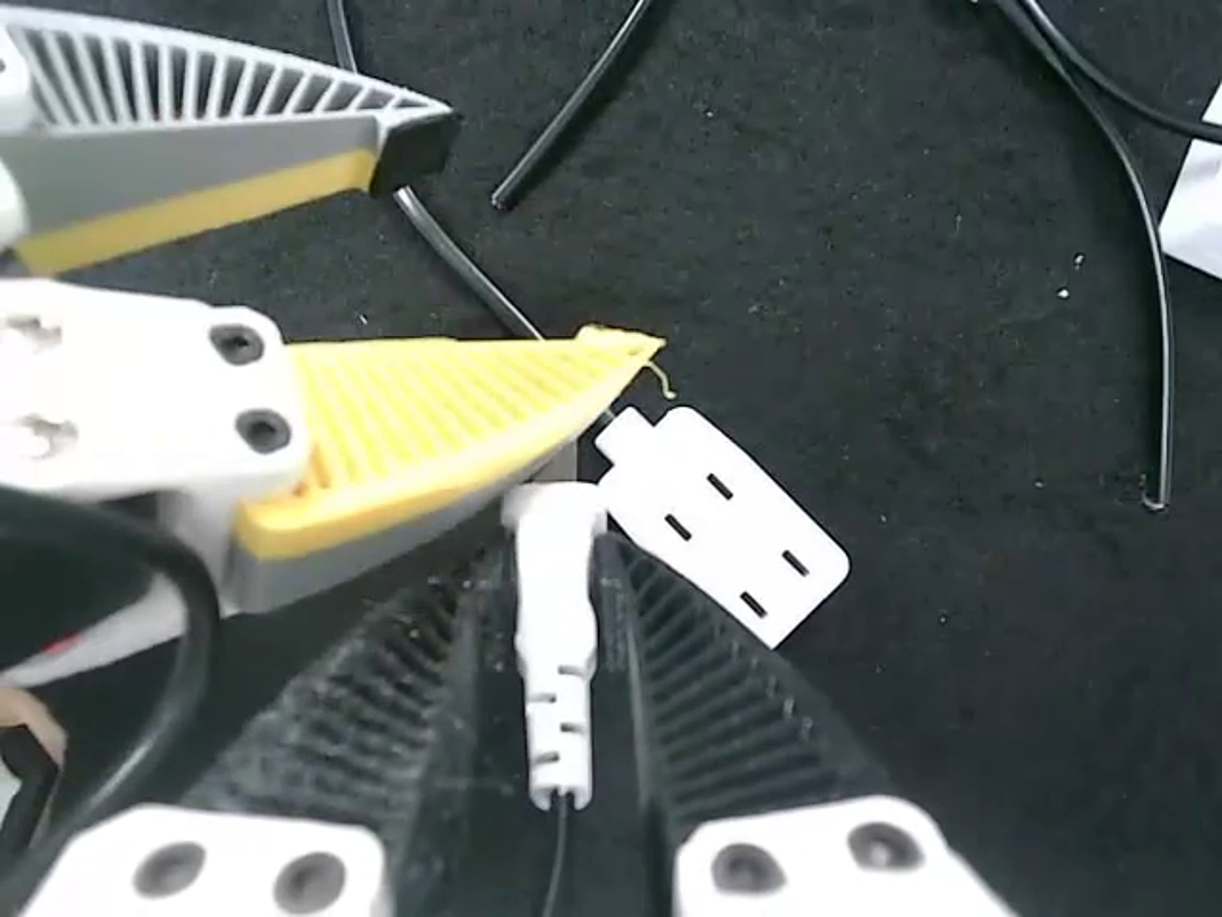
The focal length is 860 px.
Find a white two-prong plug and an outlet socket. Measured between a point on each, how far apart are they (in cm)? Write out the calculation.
White two-prong plug: pixel (554, 648), depth: about 11.5 cm
Outlet socket: pixel (722, 522), depth: about 17.5 cm
Gap in the image plane: about 3.3 cm
Depth gap = 17.5 - 11.5 = 6.0 cm
Straight-line distance = sqrt(gap in the image plane^2 + depth gap^2) = sqrt(3.3^2 + 6.0^2) = 6.8 cm
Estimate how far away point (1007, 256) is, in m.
0.20
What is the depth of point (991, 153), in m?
0.20
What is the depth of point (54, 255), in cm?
10.6
